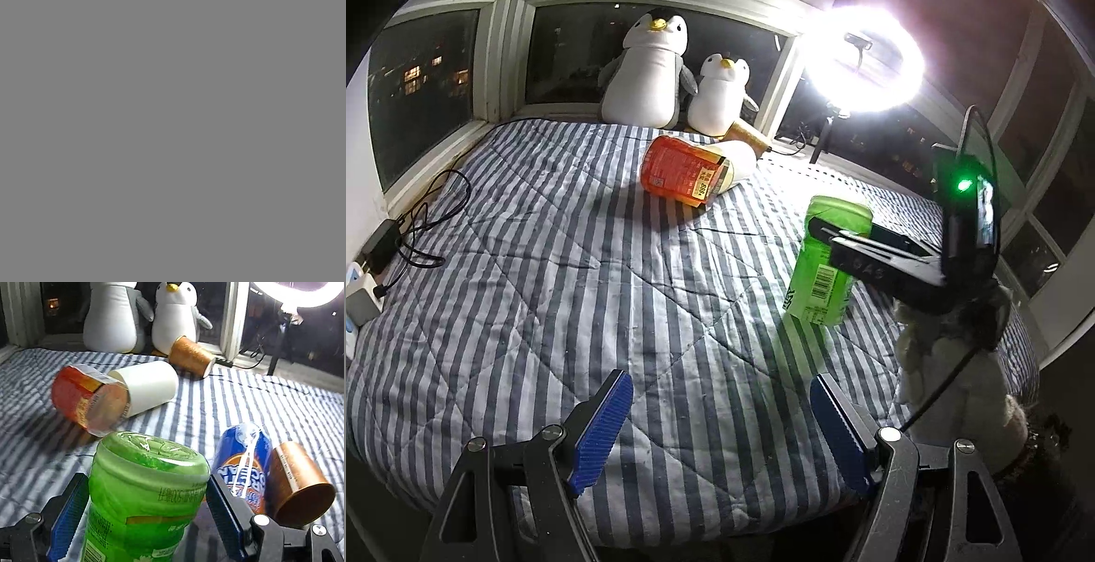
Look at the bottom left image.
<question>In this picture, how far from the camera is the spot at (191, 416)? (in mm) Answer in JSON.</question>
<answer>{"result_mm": 342}</answer>
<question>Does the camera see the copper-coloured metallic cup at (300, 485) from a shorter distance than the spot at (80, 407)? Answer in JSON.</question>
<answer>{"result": true}</answer>
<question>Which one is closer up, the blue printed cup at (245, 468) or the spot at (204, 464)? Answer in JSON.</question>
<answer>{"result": "spot at (204, 464)"}</answer>
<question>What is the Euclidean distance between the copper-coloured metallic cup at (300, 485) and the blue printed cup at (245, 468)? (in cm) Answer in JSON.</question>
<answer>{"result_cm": 6.0}</answer>
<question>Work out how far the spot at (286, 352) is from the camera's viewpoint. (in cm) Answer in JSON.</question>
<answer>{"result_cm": 58.7}</answer>
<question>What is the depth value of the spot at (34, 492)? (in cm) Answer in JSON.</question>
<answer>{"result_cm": 19.9}</answer>
